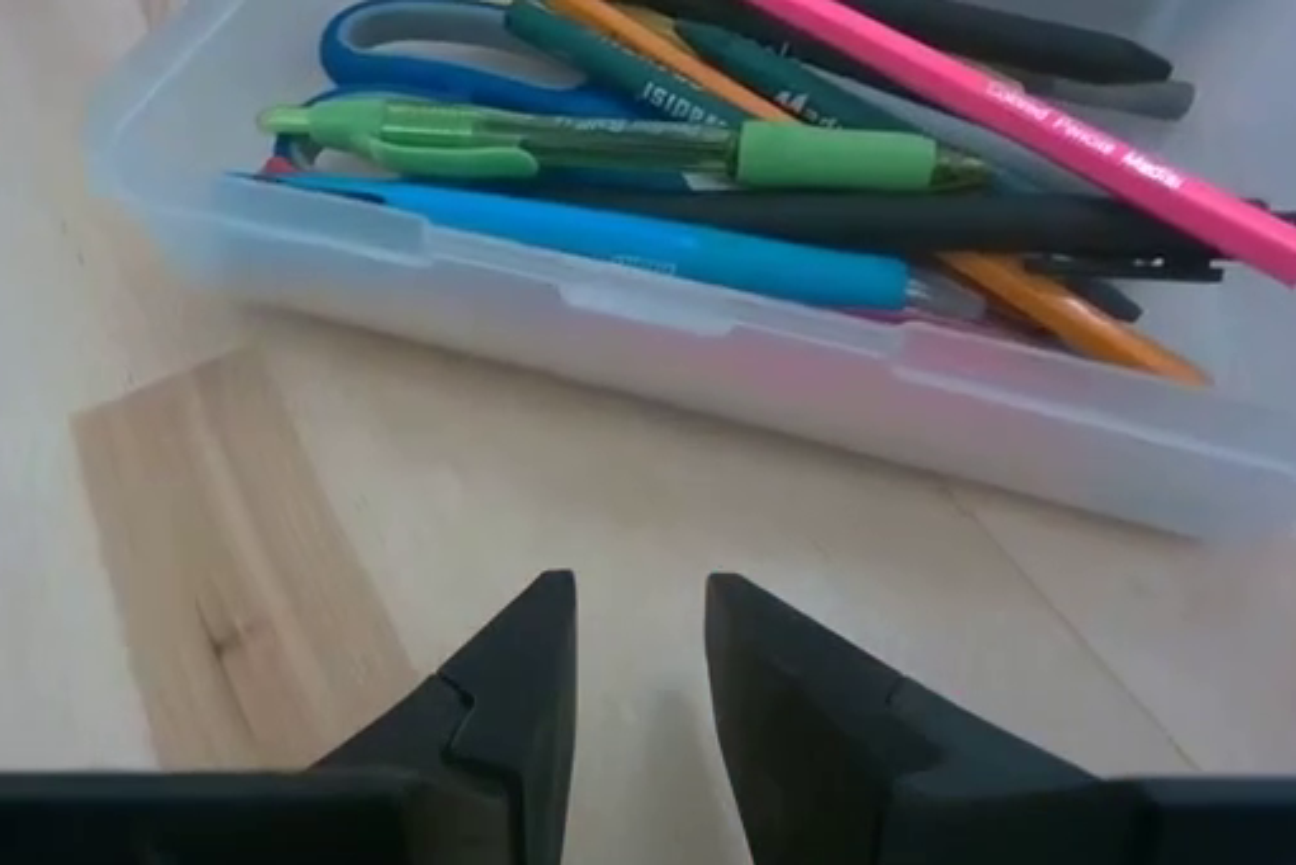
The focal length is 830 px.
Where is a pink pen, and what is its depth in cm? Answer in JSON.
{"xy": [1228, 224], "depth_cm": 12.6}
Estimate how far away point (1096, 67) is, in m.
0.175
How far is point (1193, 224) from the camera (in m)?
0.128
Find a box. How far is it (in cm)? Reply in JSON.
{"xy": [790, 369], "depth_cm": 12.8}
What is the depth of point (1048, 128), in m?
0.135
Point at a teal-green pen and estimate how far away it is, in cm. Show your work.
Pixel: (434, 140)
Opposite edges: (264, 129), (988, 172)
Span in pixels = sqrt((988 - 264)**2 + (172 - 129)**2) = 725 px
Physical span ~ 14.0 cm
Depth = focal length * physical span / span in pixels = 830 * 14.0 / 725 = 16.0 cm
